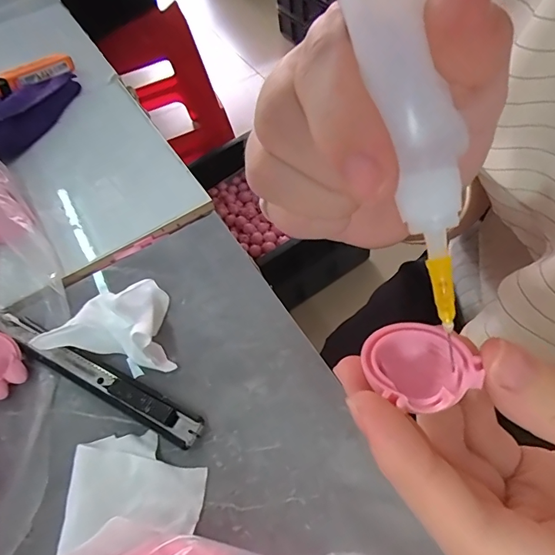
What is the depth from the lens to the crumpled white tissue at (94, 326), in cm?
21.7
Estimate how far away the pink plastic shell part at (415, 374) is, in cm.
12.3
